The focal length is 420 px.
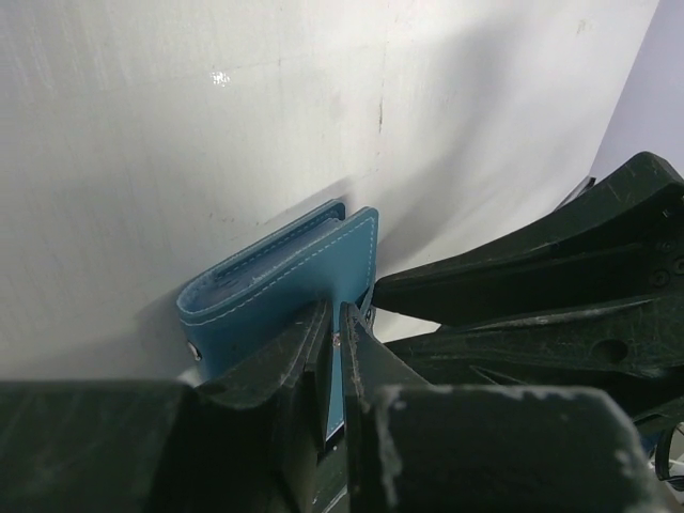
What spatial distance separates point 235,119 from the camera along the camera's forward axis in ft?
0.370

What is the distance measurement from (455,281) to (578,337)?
5.3 centimetres

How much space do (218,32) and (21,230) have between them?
62 mm

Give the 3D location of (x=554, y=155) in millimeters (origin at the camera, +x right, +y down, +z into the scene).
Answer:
(195, -99, 391)

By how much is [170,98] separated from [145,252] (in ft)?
0.130

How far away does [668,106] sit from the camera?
53.4 cm

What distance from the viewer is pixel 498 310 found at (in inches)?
7.38

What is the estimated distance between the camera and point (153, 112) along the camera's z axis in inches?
3.76

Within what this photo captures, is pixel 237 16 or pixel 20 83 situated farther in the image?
pixel 237 16

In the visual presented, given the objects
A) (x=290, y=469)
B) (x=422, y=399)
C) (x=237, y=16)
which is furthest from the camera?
(x=237, y=16)

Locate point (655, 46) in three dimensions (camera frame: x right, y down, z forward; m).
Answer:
(0.384, -0.266, 0.514)

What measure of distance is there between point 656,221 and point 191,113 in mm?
164

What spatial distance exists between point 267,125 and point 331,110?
1.09 inches

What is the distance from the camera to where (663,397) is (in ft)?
0.432

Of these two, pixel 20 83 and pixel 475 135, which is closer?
pixel 20 83

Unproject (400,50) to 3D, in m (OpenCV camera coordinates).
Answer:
(0.020, -0.078, 0.154)

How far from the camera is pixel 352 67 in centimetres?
13.8

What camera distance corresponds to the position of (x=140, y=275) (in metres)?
0.111

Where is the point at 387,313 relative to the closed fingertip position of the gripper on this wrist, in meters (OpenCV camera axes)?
(0.029, 0.015, 0.097)

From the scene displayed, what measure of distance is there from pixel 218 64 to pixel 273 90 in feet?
0.062

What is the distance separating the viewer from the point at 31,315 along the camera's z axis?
3.69 inches

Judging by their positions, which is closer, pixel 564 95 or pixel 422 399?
pixel 422 399

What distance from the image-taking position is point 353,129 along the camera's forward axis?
15.3 cm

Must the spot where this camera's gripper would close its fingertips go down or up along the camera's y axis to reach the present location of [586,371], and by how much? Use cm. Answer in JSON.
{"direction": "down", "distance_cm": 2.1}

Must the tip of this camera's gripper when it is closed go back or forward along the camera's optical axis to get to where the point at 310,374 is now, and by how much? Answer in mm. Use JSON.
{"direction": "back", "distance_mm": 53}

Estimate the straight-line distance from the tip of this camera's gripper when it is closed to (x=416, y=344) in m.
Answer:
0.035

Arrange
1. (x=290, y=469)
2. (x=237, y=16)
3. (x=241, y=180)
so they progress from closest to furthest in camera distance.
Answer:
(x=290, y=469)
(x=237, y=16)
(x=241, y=180)
